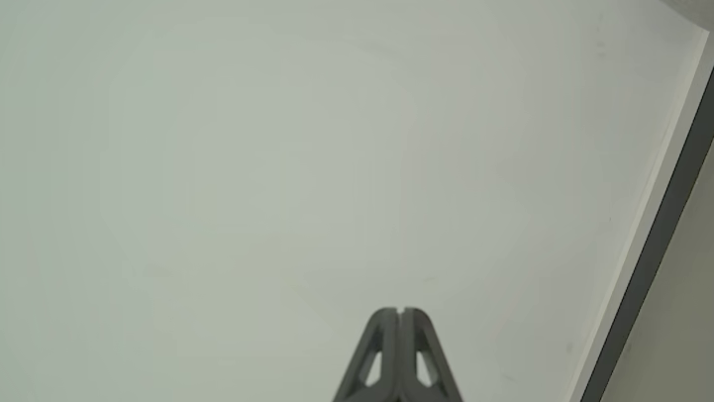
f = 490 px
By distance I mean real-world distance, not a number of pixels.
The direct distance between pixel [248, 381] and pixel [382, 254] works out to 0.35 meters.
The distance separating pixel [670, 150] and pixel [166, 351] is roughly 0.83 meters.
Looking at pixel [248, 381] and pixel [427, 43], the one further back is pixel [248, 381].
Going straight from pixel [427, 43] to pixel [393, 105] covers 0.08 meters.
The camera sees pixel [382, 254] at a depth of 0.74 meters.
